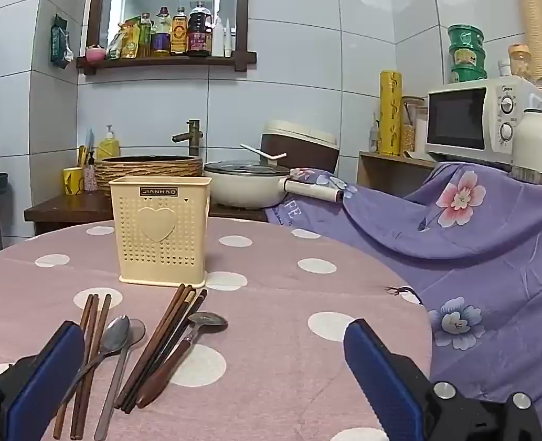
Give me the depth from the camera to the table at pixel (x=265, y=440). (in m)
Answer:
I'd say 0.209m.
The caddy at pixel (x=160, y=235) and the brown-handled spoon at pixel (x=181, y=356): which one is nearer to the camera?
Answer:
The brown-handled spoon, it seems.
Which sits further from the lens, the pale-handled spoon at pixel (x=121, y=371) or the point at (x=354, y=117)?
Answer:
The point at (x=354, y=117), by depth.
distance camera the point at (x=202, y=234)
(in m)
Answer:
Around 0.446m.
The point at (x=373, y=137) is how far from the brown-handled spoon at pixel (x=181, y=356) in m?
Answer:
About 1.351m apart.
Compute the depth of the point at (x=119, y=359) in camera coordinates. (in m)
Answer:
Looks like 0.275m.
